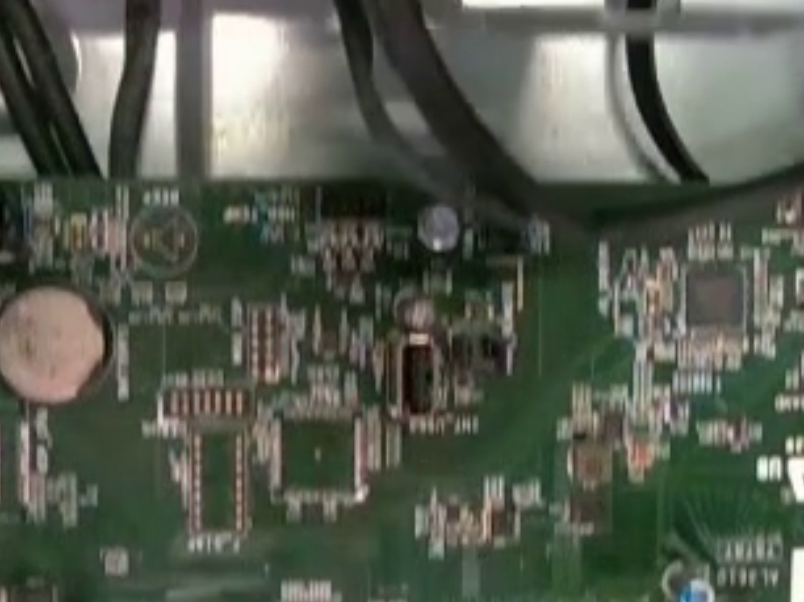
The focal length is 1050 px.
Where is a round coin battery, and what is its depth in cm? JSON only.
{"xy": [45, 345], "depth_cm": 18.6}
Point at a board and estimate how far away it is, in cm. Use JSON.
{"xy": [316, 458], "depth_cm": 19.4}
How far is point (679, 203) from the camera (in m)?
0.185
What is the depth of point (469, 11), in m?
0.112
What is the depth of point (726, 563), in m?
0.196
